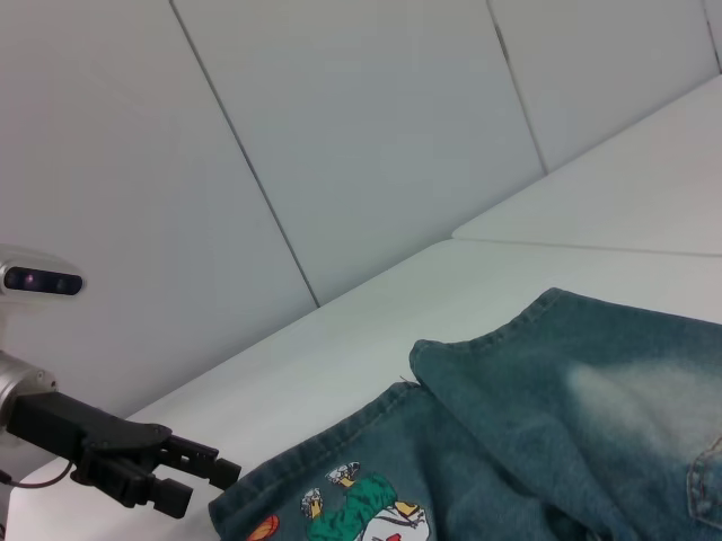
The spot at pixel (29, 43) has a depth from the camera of 716mm.
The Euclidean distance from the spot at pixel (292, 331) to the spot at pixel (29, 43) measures 418mm.
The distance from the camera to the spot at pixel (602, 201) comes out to 787mm.
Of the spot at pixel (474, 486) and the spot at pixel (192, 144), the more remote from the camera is the spot at pixel (192, 144).
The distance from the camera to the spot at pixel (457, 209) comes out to 945mm.
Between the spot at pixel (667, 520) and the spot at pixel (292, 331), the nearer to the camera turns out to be the spot at pixel (667, 520).
